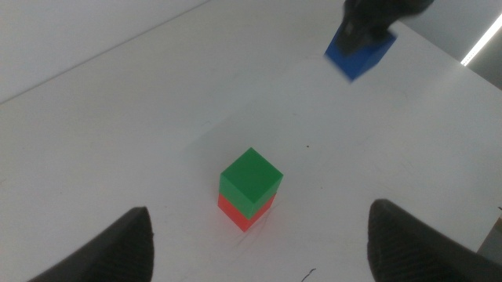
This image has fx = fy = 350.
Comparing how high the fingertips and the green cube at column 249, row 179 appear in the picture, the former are lower.
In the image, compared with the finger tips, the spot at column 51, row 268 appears lower.
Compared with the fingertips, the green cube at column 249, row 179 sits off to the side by 0.5 centimetres to the left.
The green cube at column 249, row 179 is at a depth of 37.6 centimetres.
